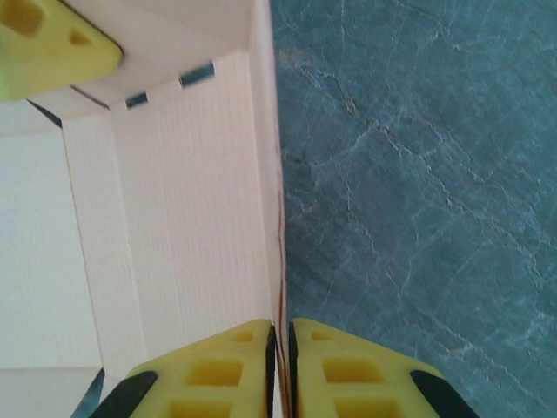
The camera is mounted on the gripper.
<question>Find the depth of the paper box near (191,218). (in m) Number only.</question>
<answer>0.156</answer>
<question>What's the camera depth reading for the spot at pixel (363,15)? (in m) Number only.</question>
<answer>0.186</answer>
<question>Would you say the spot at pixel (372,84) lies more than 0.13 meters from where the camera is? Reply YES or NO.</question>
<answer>YES</answer>
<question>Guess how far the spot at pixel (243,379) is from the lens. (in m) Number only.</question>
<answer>0.062</answer>
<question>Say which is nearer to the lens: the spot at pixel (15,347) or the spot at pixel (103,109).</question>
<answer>spot at pixel (103,109)</answer>
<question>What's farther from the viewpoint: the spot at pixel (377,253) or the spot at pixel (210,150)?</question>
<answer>spot at pixel (377,253)</answer>
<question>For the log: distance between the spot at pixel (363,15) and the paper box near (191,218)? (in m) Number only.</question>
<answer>0.143</answer>
